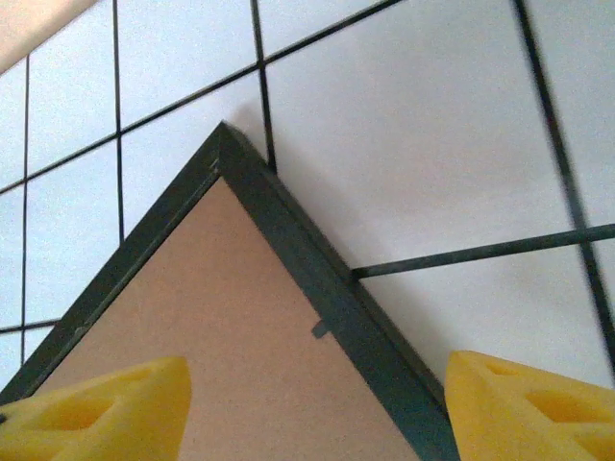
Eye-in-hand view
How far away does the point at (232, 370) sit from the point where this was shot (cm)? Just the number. 15.6
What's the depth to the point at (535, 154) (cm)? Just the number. 11.5
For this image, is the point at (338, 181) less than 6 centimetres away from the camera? No.
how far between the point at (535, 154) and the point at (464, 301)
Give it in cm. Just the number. 5.0
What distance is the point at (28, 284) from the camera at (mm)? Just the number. 243
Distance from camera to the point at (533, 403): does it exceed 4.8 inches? No.
